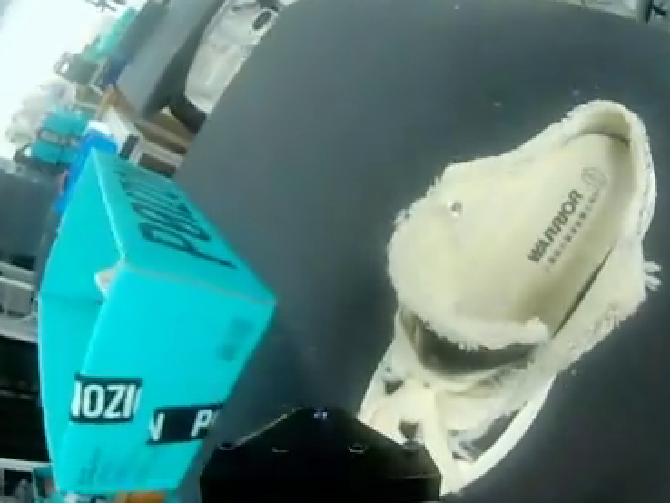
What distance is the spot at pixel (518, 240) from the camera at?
about 18.7 cm
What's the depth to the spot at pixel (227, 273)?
about 35.0 cm
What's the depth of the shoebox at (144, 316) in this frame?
about 26.6 cm
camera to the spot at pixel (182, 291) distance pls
about 28.0 cm
